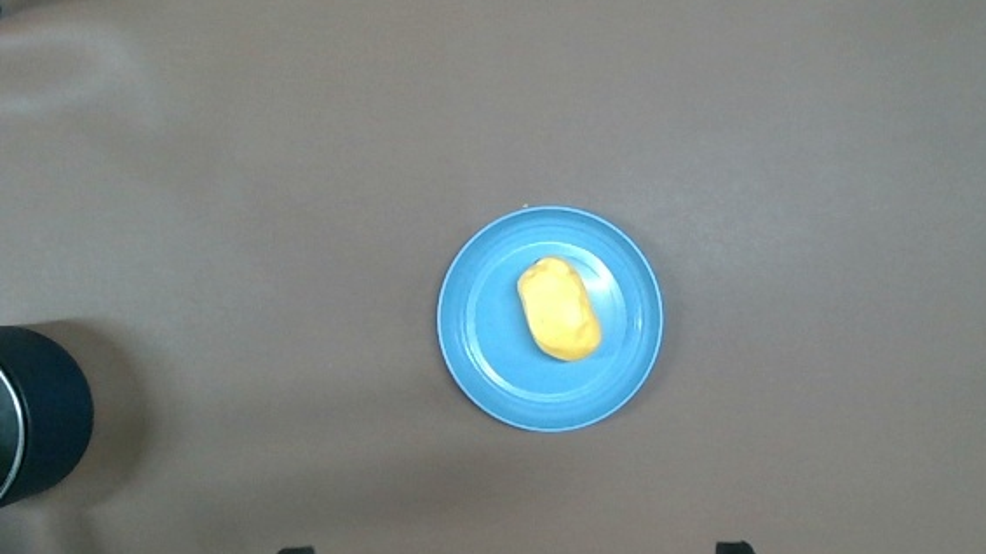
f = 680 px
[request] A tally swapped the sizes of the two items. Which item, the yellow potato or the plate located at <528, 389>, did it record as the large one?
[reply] The yellow potato.
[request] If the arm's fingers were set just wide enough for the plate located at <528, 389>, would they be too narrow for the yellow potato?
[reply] No.
